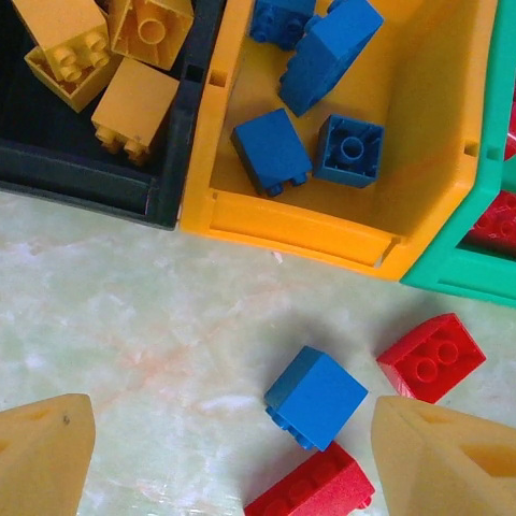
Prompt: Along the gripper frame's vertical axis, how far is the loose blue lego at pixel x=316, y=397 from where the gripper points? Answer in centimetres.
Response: down: 9.2 cm

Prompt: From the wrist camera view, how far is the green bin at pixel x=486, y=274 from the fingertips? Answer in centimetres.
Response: approx. 18.1 cm

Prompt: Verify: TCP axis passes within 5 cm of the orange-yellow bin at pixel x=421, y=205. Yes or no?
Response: no

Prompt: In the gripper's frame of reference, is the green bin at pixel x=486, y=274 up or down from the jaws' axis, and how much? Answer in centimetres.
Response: down: 4.1 cm

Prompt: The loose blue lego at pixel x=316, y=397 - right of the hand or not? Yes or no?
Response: yes

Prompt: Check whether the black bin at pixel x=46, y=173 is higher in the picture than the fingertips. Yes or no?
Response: yes

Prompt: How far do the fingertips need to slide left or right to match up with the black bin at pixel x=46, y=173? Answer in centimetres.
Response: left: 8.9 cm

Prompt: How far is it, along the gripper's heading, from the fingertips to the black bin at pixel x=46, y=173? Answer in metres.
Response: approx. 0.123 m

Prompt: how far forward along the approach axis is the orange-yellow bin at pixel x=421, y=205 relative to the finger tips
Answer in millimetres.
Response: approx. 119 mm

